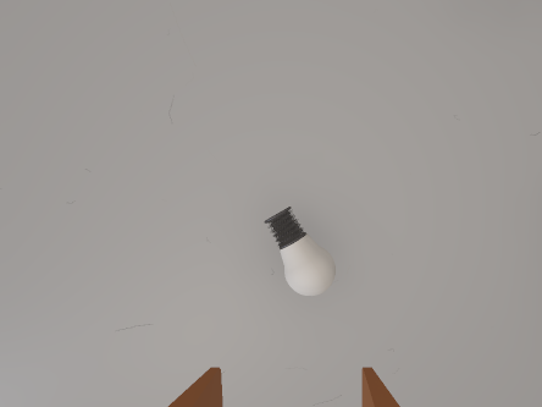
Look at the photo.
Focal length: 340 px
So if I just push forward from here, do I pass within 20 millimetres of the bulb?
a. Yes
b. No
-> b.
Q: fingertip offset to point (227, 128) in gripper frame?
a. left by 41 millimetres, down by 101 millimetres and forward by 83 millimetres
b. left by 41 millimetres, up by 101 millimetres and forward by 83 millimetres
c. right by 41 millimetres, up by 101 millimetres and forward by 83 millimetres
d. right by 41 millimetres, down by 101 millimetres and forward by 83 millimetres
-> b.
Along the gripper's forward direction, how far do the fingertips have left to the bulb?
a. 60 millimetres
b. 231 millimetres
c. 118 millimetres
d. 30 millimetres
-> a.
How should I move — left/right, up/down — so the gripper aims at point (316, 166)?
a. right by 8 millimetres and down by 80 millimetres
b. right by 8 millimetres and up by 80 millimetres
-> b.
